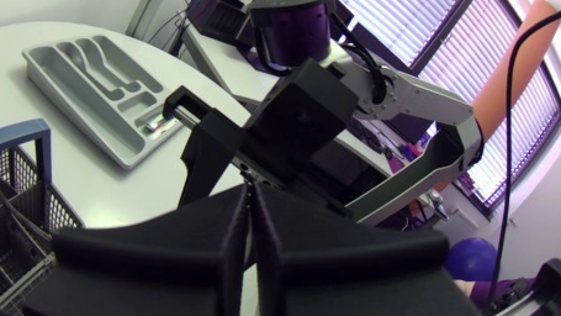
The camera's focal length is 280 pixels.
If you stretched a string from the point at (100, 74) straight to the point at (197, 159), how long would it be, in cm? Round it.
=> Close to 59 cm.
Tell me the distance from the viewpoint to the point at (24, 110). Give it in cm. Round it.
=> Depth: 35 cm.
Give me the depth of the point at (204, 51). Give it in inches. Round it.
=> Its depth is about 44 in.
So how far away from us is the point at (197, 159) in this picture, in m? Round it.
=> The point at (197, 159) sits about 0.16 m away.
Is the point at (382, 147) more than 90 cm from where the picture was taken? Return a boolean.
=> True
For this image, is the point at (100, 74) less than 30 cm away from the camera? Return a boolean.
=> False
